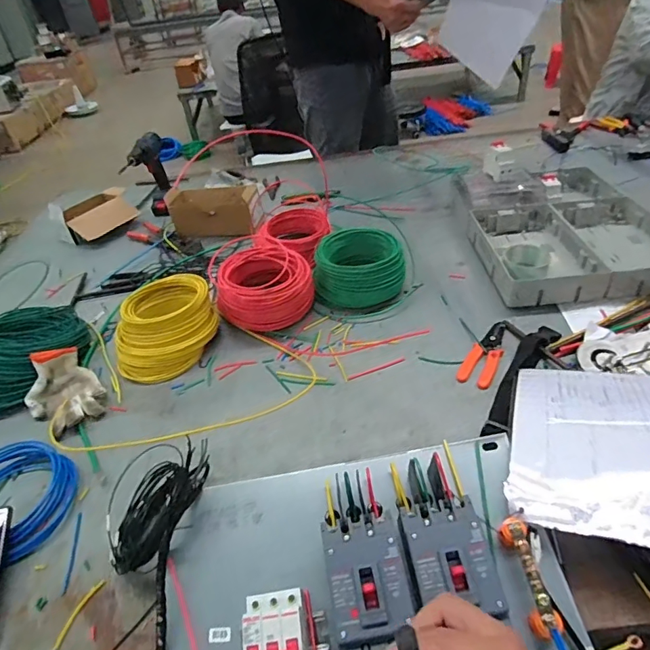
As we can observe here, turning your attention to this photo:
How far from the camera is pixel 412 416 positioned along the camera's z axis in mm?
696

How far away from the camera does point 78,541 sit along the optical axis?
58.3 centimetres

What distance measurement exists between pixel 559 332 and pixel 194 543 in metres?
0.65

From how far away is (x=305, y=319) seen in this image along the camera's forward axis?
0.91 meters

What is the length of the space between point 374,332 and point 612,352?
37.8cm

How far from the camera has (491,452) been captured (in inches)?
22.01

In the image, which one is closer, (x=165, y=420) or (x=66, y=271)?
(x=165, y=420)

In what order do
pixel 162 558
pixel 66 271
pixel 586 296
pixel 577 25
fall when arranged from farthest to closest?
pixel 577 25 → pixel 66 271 → pixel 586 296 → pixel 162 558

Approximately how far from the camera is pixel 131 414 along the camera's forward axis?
0.74m

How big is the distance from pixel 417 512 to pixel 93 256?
1050 millimetres

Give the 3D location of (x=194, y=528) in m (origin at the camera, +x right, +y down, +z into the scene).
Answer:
(-0.147, 0.230, 0.523)

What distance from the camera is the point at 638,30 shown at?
1404 mm

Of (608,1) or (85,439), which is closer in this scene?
(85,439)

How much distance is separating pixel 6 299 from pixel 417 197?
998mm

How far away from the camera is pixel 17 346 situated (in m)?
0.84

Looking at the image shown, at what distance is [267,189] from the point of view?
1.39m

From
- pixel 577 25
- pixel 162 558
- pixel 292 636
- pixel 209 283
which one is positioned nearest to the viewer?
pixel 292 636

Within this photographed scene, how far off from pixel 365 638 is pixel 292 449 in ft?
0.95

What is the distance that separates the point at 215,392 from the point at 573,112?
1.96 m

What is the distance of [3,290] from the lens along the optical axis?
94.9cm

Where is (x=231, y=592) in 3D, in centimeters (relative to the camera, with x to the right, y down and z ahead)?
(-10.0, 28.5, 49.4)

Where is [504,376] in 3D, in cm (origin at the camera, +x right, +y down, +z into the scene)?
(27.7, 7.9, 71.5)
